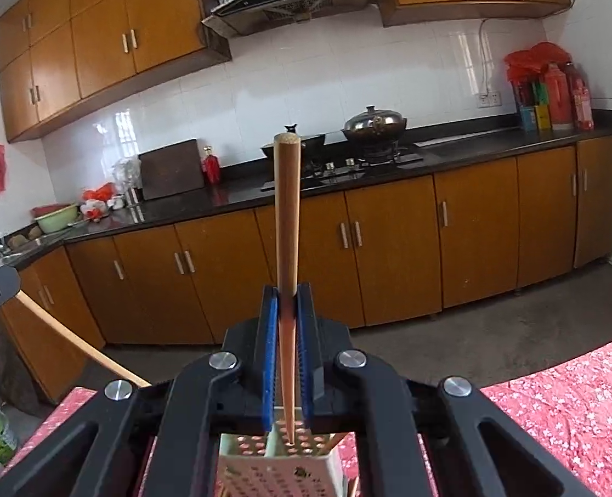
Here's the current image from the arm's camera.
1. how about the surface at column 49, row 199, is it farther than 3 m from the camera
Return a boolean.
False
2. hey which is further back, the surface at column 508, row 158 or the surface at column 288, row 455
surface at column 508, row 158
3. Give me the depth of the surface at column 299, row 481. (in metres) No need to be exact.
0.3
